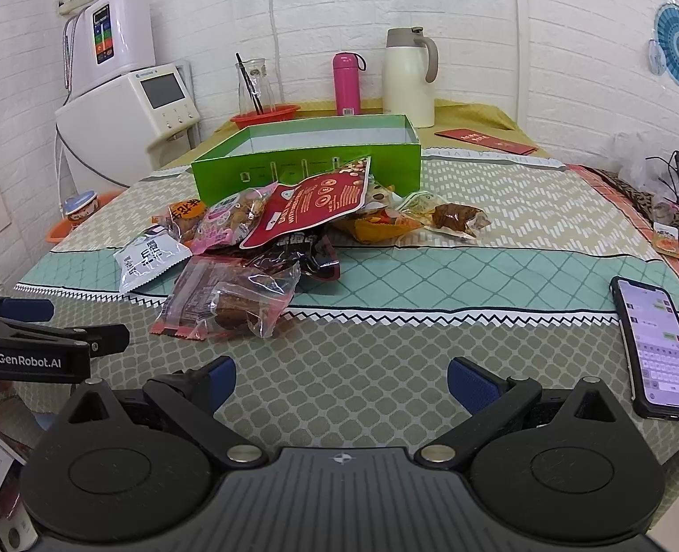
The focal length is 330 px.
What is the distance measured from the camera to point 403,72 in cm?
66.2

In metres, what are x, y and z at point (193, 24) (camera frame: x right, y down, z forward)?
(-0.447, -0.766, 0.714)

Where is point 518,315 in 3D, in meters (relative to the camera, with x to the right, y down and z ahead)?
(0.128, 0.028, 0.211)

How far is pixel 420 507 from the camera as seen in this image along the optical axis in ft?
0.136

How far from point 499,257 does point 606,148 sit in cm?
91.2

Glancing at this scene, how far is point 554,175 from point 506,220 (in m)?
0.230

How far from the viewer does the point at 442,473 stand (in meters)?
0.049

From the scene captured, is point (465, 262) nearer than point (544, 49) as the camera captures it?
Yes

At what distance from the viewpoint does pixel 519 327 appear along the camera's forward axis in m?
0.202

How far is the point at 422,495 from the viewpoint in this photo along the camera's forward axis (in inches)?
1.75

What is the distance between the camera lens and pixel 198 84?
0.838 meters

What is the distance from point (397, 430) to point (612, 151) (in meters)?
1.109

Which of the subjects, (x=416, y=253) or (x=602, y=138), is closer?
(x=416, y=253)

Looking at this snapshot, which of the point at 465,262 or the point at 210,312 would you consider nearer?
the point at 210,312

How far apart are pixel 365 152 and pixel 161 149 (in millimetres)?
733

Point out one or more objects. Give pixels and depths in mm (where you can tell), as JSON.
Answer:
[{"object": "open green box", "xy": [307, 174]}, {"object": "white packet", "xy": [149, 259], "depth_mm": 281}, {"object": "phone", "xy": [656, 347]}]

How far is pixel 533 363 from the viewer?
17.7cm

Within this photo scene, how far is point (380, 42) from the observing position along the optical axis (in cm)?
71.2
